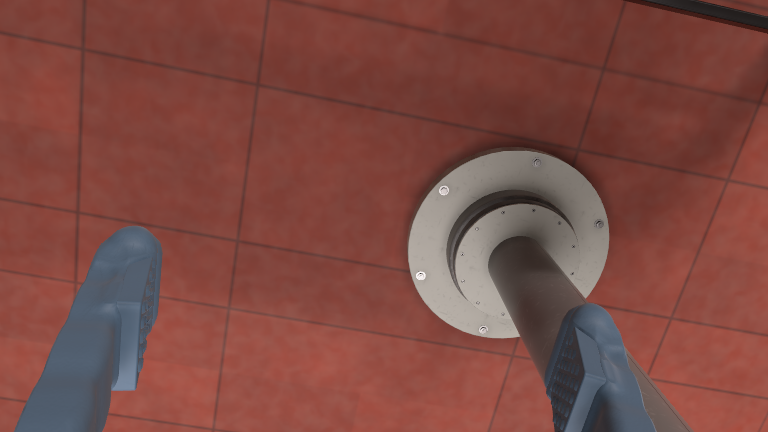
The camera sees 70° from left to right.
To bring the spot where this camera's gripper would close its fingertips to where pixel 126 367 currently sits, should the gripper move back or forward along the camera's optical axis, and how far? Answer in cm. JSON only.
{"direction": "back", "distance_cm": 4.1}

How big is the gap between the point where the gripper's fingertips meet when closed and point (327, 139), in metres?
1.25

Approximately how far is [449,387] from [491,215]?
61.1 centimetres

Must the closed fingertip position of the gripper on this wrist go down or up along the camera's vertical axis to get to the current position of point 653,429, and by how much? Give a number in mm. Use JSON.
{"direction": "down", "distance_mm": 19}

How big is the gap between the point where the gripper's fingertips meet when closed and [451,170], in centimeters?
123.9

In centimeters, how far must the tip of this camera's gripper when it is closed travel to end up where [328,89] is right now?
124.0

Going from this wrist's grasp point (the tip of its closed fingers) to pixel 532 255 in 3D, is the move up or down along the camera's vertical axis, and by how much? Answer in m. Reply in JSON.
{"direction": "down", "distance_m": 0.059}

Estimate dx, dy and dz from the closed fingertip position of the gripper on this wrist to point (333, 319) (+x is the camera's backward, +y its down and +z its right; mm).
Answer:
(-1386, 267, -138)

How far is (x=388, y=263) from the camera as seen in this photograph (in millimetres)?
1510

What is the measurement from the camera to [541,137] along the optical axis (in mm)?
1409

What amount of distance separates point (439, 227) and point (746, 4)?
0.92 meters

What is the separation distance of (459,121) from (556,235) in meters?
0.37

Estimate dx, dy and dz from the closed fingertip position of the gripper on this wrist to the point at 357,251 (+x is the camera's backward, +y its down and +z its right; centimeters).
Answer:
(-132.2, 6.8, -6.6)

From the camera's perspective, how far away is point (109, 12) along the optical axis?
4.234ft

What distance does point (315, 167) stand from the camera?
1420mm

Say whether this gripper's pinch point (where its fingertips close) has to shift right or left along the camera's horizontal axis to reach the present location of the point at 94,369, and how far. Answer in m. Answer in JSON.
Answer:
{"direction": "left", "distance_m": 0.051}

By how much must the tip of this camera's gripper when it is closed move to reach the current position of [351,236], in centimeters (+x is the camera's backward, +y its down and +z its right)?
(-130.8, 2.6, -8.2)

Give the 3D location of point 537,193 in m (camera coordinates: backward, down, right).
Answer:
(-1.408, -0.058, 0.397)

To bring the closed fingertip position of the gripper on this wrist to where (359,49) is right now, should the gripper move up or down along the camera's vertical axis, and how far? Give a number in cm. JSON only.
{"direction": "up", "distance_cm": 43.6}

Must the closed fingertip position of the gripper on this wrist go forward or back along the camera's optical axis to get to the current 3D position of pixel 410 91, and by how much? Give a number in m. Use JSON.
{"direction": "forward", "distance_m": 1.190}
